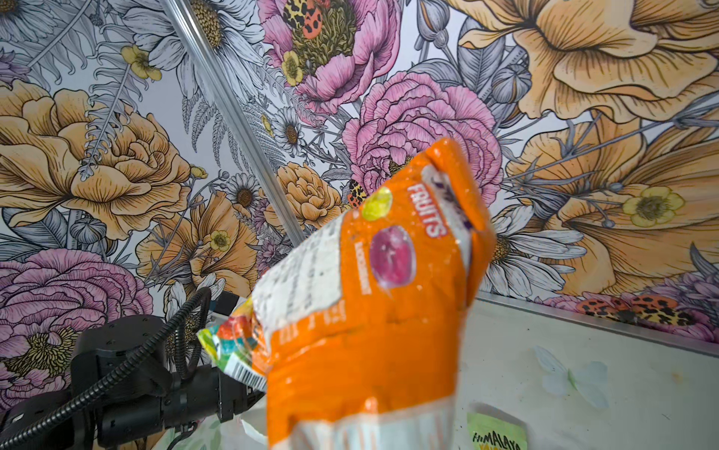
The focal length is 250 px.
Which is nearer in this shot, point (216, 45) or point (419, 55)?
point (419, 55)

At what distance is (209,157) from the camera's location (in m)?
0.688

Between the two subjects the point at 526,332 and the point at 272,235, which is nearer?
the point at 526,332

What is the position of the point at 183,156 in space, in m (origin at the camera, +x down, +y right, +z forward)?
(-0.194, -0.429, 0.639)

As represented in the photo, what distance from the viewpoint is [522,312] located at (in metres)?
0.567

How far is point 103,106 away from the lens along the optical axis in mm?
514

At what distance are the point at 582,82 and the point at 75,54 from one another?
2.797 ft

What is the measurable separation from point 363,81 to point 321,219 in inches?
17.22

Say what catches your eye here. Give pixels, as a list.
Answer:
- orange-and-white snack packet (370, 291)

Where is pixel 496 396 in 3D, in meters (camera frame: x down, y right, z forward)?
(0.276, 0.270, 0.471)

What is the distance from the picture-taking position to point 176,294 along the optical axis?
2.167ft

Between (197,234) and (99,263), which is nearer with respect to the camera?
(99,263)

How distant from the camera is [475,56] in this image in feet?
1.237

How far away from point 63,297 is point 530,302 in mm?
1000

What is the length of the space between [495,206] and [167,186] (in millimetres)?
749

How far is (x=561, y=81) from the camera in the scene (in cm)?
34.5

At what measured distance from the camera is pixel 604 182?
385mm

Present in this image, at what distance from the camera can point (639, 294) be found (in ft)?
1.504
